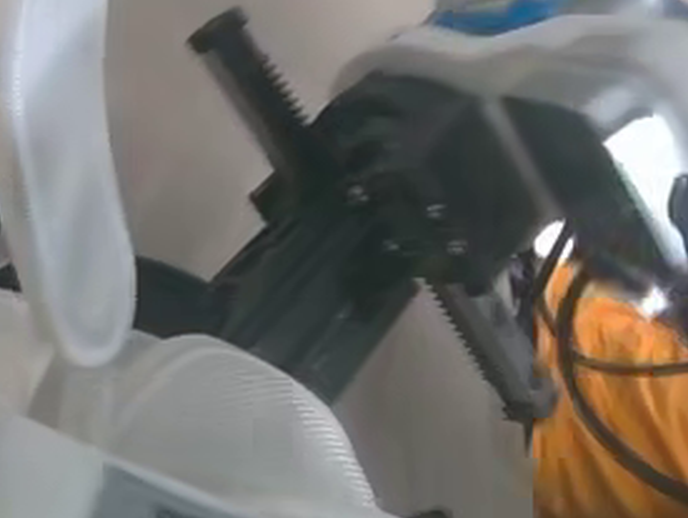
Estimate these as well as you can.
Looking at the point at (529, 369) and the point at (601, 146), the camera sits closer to the point at (601, 146).
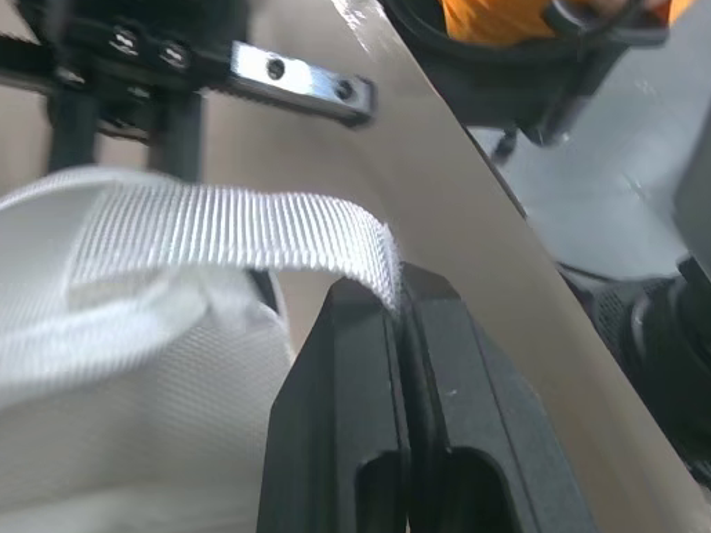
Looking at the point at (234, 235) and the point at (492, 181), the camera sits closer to the point at (234, 235).
